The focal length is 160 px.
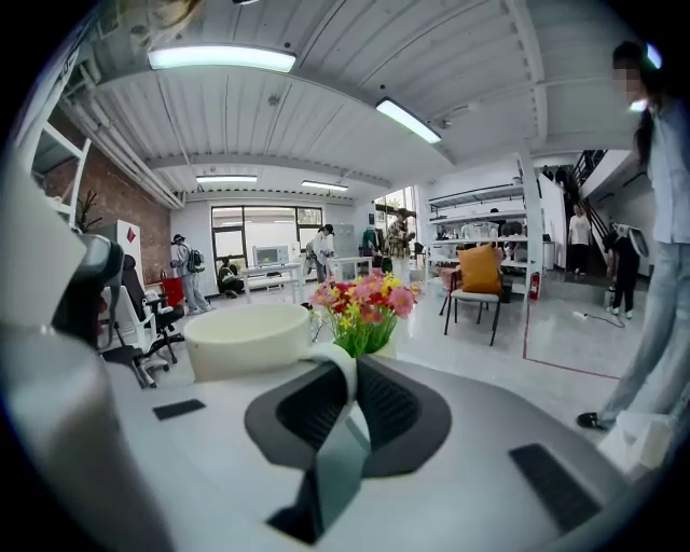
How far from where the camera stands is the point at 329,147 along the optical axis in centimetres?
259.8

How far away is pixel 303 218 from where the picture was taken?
17.255ft

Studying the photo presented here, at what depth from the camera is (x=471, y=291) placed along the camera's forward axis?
1.372 meters

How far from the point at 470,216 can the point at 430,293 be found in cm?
165.8

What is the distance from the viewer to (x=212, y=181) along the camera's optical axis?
2979 mm

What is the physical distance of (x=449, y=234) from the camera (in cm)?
338.4

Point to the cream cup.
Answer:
(247, 336)

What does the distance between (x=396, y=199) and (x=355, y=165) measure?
3453mm

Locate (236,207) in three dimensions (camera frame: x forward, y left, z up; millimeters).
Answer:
(4167, 3465, 2061)

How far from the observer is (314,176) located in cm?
378.0

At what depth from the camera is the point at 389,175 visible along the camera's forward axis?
3.873 metres

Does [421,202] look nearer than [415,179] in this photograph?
No

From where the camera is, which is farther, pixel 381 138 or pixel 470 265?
pixel 381 138

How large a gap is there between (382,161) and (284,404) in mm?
4137

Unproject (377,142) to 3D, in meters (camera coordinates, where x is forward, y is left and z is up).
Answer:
(2.512, -0.504, 2.451)

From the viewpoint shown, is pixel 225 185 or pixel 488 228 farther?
pixel 225 185

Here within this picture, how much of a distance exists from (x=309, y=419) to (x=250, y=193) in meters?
5.464

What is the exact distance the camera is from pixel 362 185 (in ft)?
14.938
